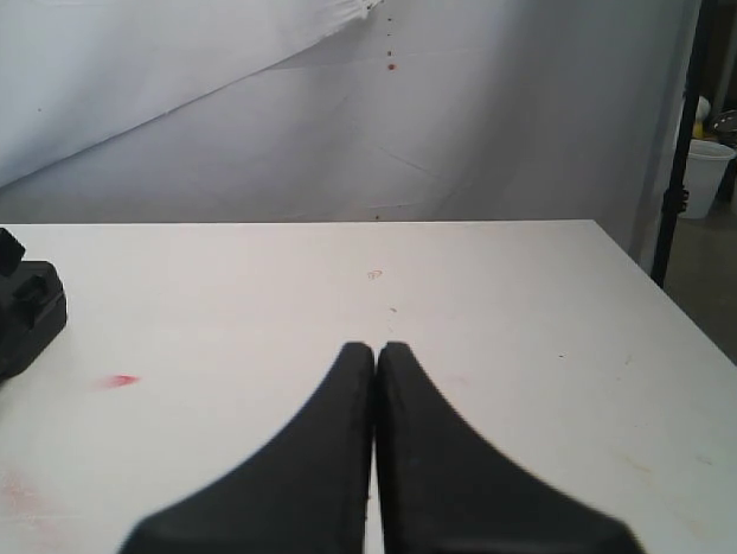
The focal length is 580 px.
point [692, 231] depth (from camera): 100.6 inches
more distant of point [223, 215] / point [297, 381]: Point [223, 215]
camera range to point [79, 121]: 35.5 inches
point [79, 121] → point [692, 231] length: 97.7 inches
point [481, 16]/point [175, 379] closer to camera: Point [175, 379]
